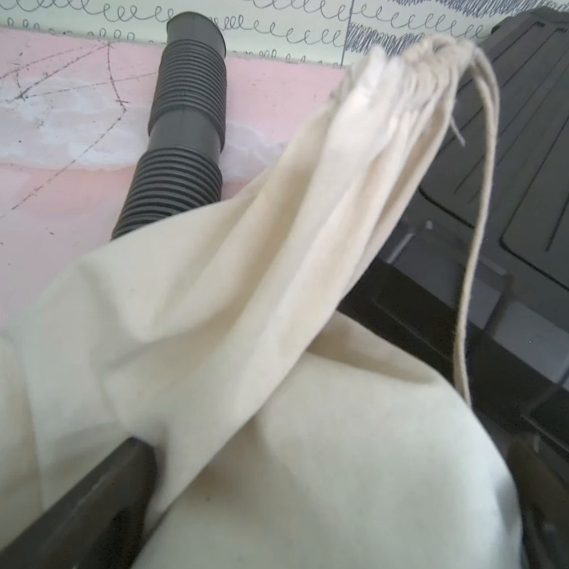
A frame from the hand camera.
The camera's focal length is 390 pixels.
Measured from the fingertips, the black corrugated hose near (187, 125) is 0.187 meters away.
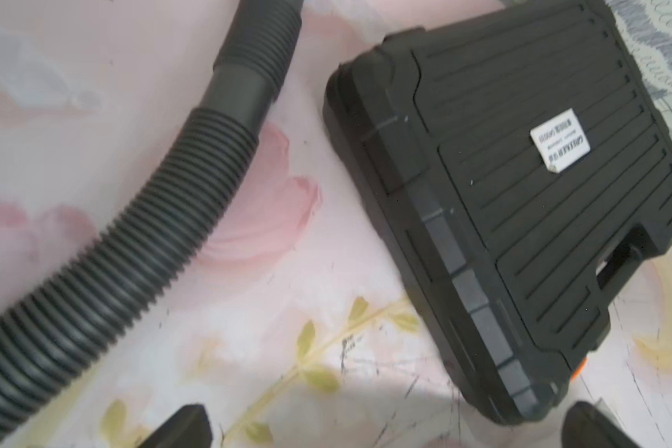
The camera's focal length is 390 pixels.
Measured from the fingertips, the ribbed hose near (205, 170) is 0.183 meters away.
